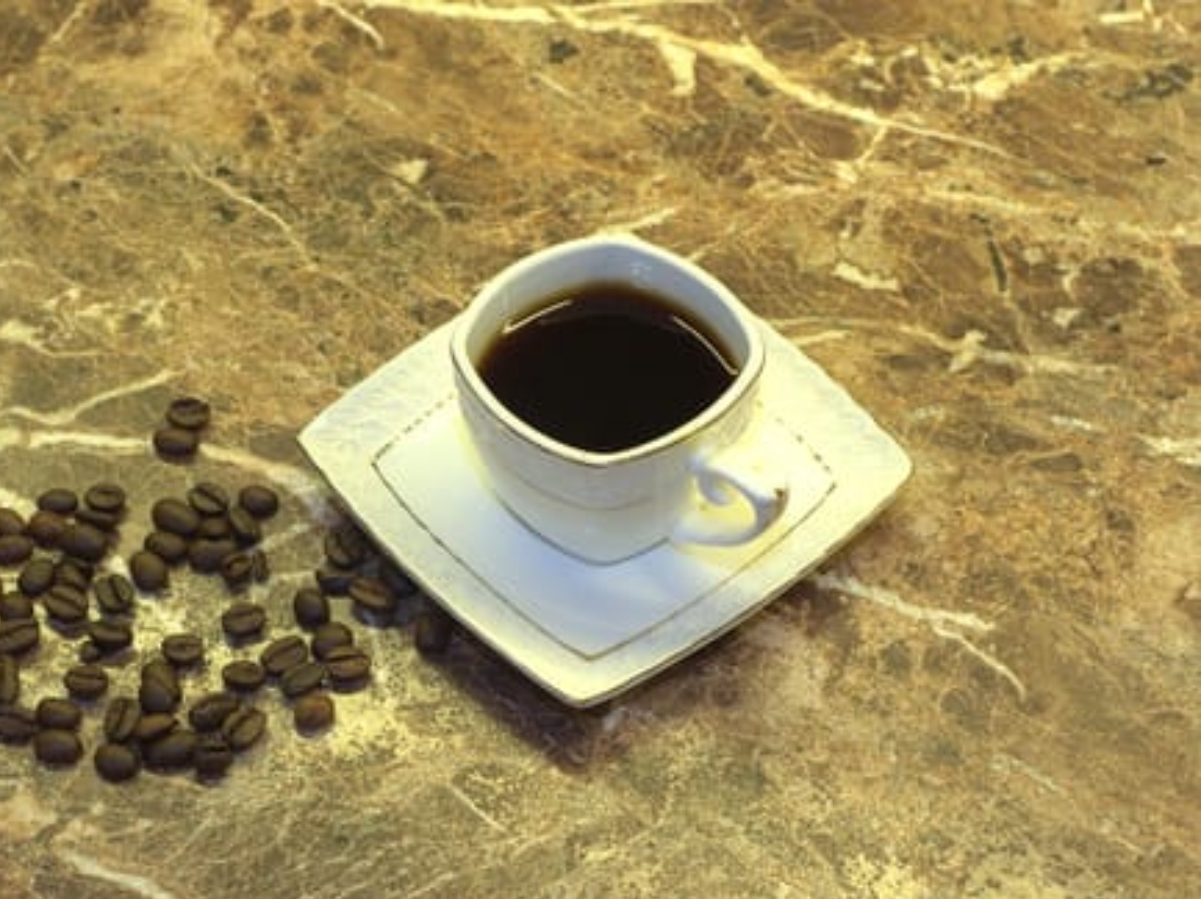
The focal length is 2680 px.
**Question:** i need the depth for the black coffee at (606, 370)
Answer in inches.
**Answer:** 23.4 in.

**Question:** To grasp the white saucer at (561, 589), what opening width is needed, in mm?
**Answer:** 119 mm.

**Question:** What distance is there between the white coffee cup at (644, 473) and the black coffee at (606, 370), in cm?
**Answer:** 3.6 cm.

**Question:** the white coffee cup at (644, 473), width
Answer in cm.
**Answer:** 6.8 cm.

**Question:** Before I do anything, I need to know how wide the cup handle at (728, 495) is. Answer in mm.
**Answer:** 21 mm.

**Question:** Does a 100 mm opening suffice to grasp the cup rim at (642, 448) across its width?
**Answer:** Yes.

